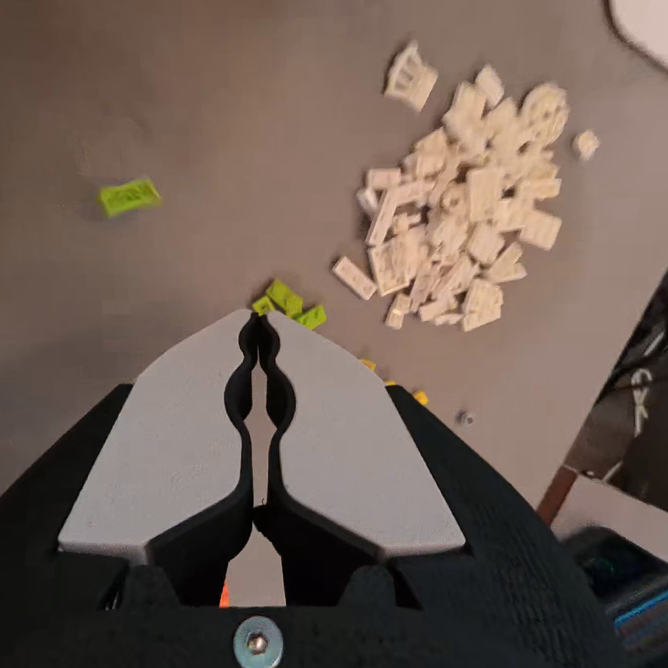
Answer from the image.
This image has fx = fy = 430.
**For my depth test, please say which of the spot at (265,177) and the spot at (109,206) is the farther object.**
Farther: the spot at (265,177)

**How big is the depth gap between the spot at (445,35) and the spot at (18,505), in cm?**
Around 15.1 cm deeper.

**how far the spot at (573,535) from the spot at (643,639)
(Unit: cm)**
It comes to 6.3 cm.

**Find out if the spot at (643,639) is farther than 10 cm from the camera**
Yes.

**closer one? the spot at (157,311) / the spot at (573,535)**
The spot at (157,311) is nearer the lens.

